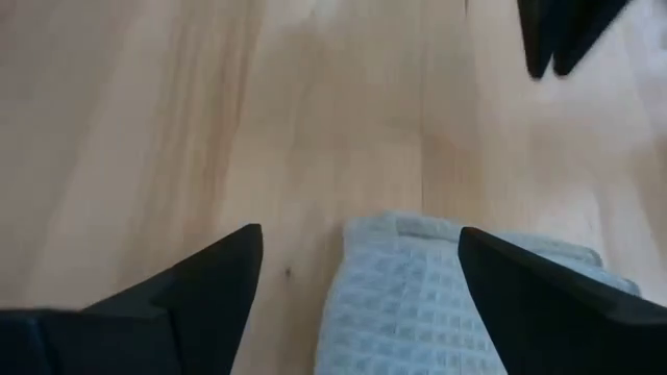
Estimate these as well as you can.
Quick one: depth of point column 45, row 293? 9.5 centimetres
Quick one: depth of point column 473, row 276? 9.9 centimetres
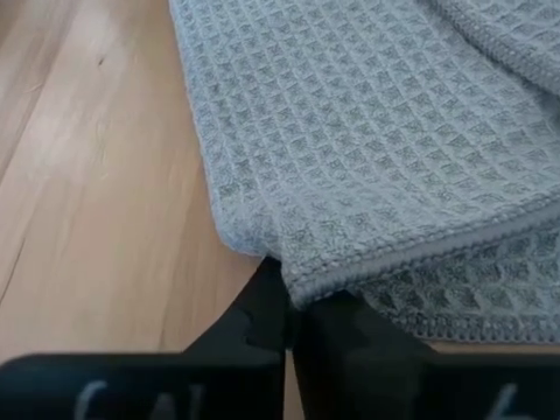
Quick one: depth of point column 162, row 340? 10.4 centimetres
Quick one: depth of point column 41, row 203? 13.2 centimetres
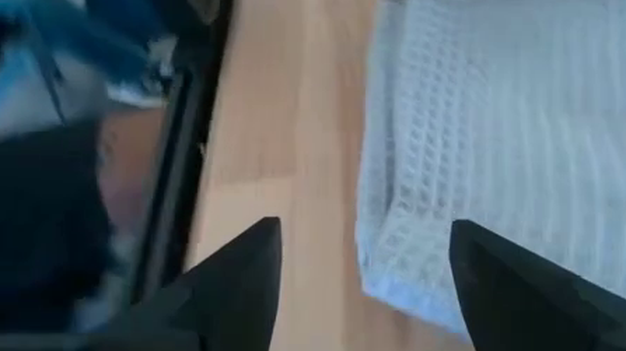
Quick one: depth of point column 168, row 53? 28.4 centimetres
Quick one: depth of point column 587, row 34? 19.6 centimetres
